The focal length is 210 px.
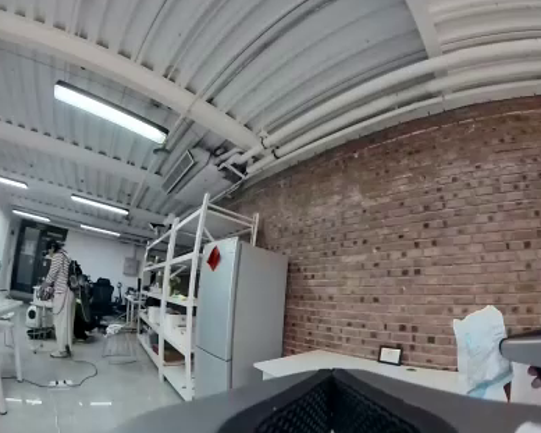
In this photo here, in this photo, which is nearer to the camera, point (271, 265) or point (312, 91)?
point (271, 265)

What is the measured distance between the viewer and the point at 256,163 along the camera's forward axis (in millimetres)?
2393

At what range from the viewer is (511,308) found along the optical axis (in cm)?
54.0

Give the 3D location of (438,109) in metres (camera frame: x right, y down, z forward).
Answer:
(1.203, -0.920, 1.265)

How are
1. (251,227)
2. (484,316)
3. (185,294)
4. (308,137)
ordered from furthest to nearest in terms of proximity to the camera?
(185,294)
(251,227)
(308,137)
(484,316)

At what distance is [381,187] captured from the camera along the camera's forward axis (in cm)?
143.1

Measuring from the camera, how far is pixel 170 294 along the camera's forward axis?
2.763 meters

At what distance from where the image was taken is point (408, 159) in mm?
1344

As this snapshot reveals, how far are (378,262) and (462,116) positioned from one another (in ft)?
4.227

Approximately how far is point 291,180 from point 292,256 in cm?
85.1

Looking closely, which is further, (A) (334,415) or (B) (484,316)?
(B) (484,316)

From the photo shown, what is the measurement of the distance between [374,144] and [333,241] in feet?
2.965

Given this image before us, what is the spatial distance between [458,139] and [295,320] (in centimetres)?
188.5

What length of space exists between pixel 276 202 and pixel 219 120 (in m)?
1.036

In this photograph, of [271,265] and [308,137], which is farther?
[308,137]

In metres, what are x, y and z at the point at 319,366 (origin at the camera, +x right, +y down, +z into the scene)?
(0.231, 0.826, 0.945)

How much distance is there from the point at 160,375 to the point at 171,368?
179 millimetres

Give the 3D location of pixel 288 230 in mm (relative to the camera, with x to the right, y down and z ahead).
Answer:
(169, 130, 2032)

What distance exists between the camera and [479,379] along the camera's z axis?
0.337 ft

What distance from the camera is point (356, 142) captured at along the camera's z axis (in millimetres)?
1787

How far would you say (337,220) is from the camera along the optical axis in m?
1.635

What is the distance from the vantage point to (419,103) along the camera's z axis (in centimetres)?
125.4

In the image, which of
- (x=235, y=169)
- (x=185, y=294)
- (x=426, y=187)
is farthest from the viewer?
(x=185, y=294)
